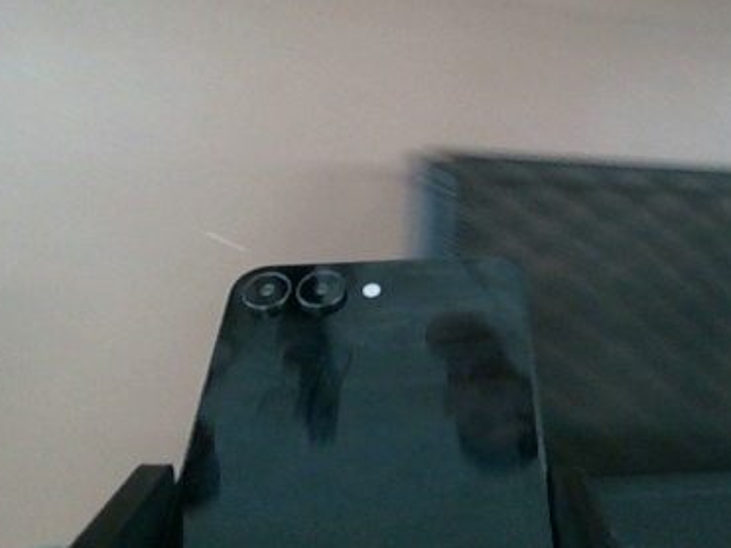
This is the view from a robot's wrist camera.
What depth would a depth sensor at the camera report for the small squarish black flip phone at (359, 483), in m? 0.144 m
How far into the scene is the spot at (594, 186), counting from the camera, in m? 0.447 m
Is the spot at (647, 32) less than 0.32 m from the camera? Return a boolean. False
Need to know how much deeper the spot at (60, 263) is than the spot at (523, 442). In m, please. 0.274 m
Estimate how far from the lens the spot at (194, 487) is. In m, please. 0.147 m
